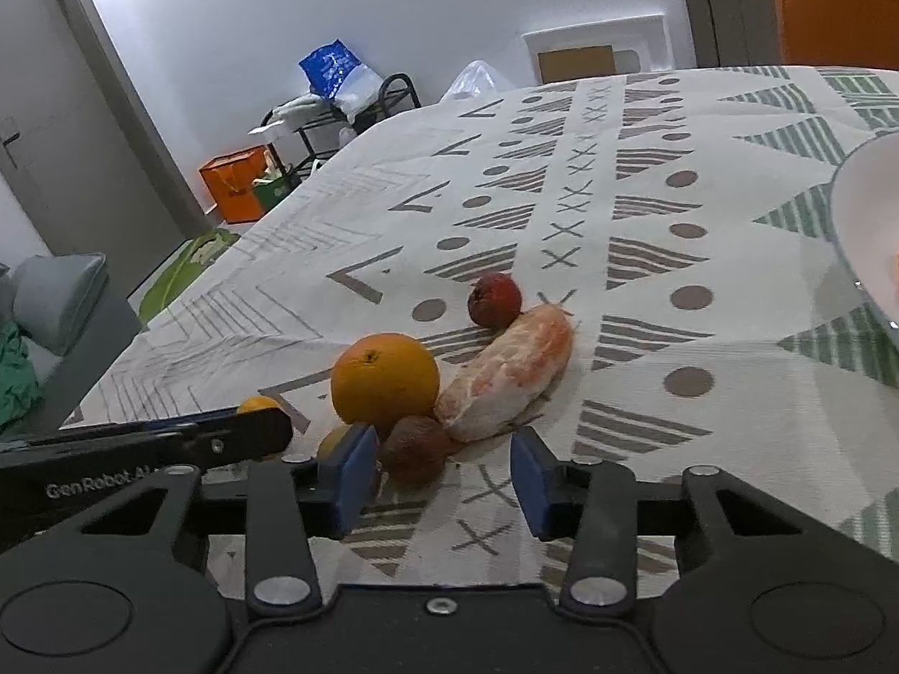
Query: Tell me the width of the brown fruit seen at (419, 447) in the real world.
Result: Somewhere near 0.9 in.
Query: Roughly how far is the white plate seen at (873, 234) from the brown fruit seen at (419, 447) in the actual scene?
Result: They're about 8.0 in apart.
